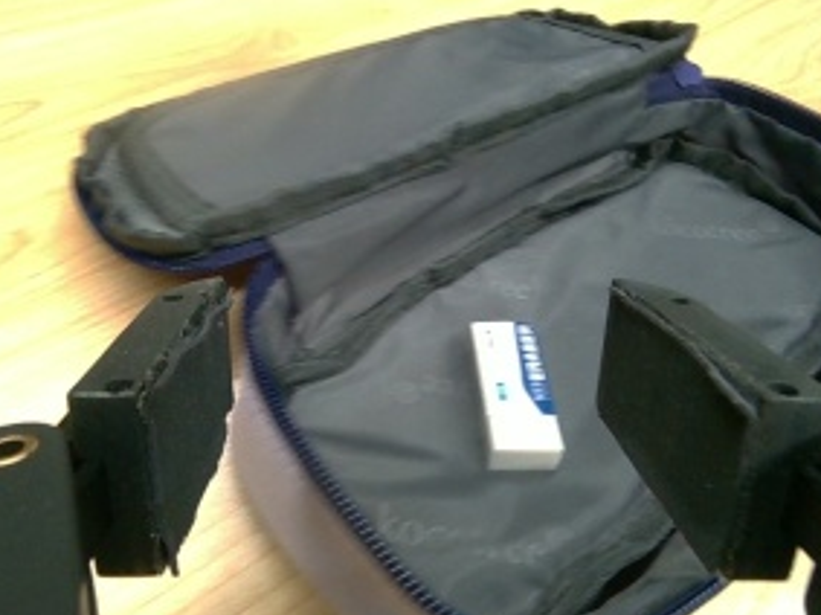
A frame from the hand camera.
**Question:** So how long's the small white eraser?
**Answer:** 4.1cm

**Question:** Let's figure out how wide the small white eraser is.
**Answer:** 1.8cm

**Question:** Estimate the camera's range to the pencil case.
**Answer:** 19.7cm

